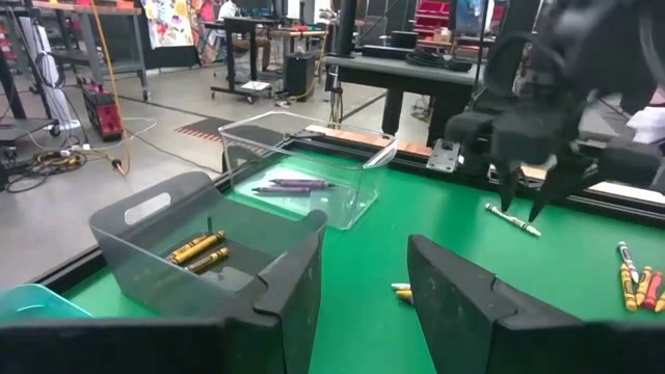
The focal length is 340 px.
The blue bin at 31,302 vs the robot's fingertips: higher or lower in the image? lower
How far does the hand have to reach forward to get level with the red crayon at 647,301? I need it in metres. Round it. 0.21 m
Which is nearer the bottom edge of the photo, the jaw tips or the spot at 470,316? the spot at 470,316
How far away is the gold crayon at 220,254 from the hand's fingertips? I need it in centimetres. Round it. 31 cm
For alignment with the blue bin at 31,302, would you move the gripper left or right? left
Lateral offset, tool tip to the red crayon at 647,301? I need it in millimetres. right 336 mm
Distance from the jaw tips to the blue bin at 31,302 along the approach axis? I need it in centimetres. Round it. 11 cm
